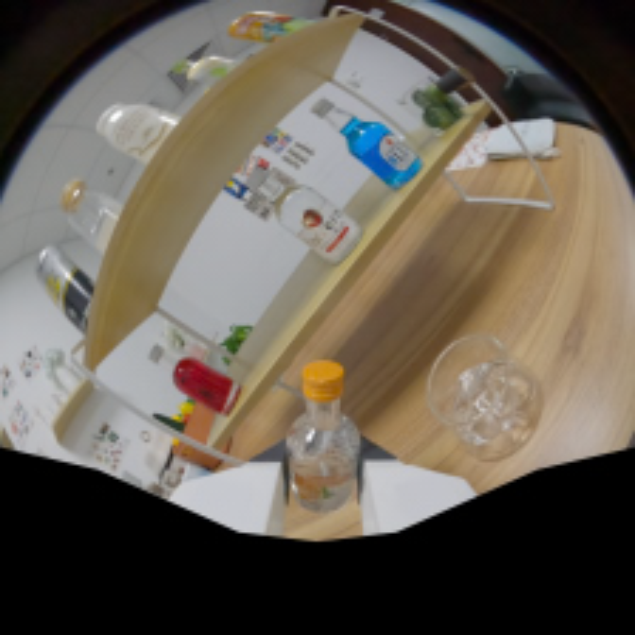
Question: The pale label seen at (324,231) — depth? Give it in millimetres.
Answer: 171 millimetres.

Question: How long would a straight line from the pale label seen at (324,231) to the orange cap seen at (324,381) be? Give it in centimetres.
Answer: 12.2 centimetres.

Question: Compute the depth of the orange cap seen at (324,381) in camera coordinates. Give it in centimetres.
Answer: 8.5 centimetres.

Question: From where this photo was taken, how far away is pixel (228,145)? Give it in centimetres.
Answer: 20.2 centimetres.

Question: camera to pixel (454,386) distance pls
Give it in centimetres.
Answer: 16.9 centimetres.

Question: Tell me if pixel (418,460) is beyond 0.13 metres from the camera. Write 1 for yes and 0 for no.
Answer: 1

